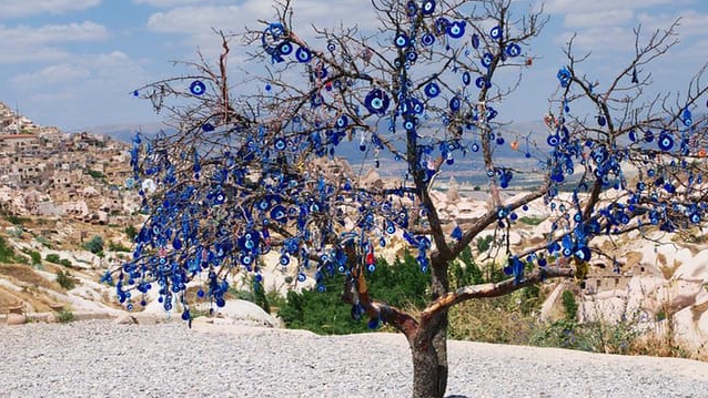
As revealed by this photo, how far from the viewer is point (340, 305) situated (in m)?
15.2

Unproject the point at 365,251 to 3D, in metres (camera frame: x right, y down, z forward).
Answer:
(0.07, 0.32, 6.08)

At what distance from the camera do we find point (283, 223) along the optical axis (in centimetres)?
637

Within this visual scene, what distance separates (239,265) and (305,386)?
12.3 feet

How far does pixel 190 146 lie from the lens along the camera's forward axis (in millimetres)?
6525

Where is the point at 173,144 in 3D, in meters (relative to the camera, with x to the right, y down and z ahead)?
(-1.21, -0.36, 6.57)

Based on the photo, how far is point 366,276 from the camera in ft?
52.1

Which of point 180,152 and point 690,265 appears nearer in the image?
point 180,152

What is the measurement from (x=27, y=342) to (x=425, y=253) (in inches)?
321

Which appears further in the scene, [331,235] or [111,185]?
[111,185]

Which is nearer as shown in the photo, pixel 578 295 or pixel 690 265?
pixel 578 295

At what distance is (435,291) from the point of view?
7.03 m

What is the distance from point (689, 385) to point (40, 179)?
7526 cm

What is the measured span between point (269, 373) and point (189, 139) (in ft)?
15.0

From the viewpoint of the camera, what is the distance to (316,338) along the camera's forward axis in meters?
12.8

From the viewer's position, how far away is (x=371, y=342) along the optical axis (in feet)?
40.7

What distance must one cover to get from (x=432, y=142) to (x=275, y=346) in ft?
20.4

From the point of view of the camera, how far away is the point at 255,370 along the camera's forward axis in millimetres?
10657

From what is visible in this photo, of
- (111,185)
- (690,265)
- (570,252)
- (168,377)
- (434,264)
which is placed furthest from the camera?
(111,185)

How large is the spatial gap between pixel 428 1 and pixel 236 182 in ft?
5.57

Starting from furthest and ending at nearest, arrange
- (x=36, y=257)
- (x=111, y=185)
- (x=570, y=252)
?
(x=111, y=185)
(x=36, y=257)
(x=570, y=252)

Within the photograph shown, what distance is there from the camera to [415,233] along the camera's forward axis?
261 inches

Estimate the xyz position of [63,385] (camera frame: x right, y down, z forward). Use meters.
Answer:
(-3.01, 1.93, 10.23)
